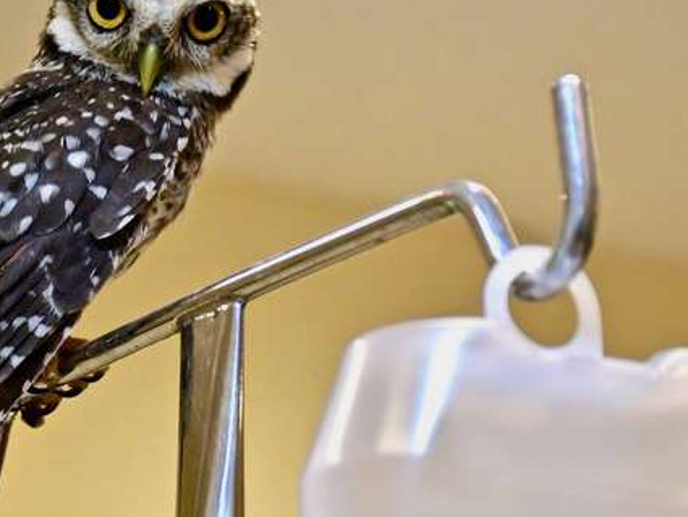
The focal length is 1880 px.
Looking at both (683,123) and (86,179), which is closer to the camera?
(86,179)

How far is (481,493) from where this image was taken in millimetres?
494

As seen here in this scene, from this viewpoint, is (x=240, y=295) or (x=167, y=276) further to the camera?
(x=167, y=276)

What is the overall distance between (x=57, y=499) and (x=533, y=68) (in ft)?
2.88

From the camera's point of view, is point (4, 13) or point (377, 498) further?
point (4, 13)

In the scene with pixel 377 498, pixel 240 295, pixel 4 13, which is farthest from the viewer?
pixel 4 13

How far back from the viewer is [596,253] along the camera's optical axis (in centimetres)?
315

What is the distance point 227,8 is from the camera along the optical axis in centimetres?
165

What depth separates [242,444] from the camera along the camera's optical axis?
689 mm

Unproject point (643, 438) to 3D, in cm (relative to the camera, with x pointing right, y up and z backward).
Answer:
(8, -5, -51)

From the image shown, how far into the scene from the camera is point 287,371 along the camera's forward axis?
2816 millimetres

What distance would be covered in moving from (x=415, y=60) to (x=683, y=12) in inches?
14.3

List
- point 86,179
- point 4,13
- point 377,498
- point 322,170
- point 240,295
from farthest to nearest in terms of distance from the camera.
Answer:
1. point 322,170
2. point 4,13
3. point 86,179
4. point 240,295
5. point 377,498

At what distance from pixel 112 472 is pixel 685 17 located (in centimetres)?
98

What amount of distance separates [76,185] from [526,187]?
5.45ft

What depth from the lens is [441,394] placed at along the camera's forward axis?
1.63 ft

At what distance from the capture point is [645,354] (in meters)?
3.11

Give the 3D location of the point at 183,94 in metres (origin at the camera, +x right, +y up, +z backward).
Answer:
(-0.14, 0.14, -1.60)

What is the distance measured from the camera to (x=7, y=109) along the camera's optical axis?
1.51 meters

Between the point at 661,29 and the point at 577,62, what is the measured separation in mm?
133

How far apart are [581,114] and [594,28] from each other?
2032mm

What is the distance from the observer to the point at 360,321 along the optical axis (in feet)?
9.60

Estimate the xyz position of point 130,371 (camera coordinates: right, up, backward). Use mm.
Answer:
(-304, -161, -2670)
